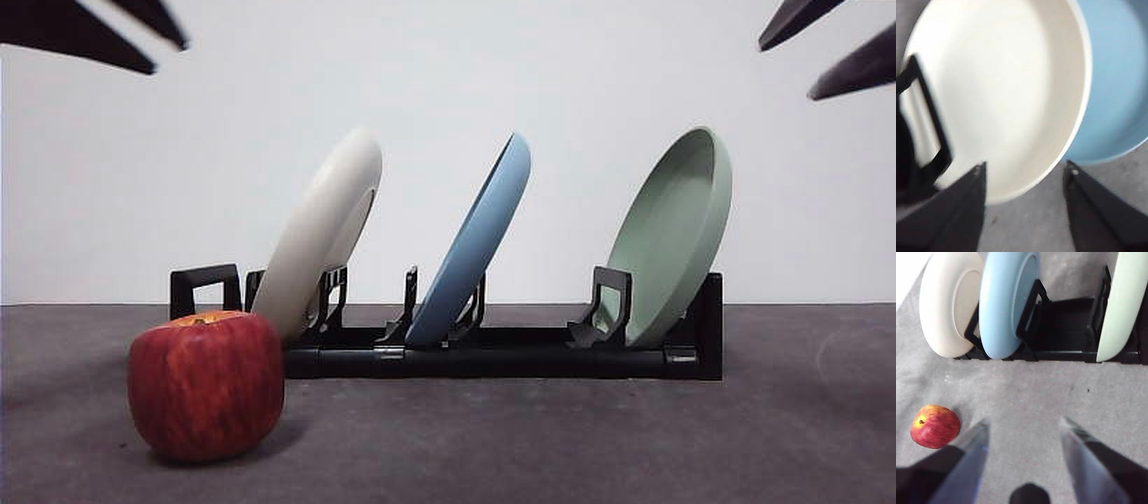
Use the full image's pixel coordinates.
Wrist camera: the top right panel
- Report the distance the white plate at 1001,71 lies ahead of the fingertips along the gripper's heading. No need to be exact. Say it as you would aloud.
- Twenty centimetres.
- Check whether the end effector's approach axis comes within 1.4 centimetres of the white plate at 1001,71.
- Nope.
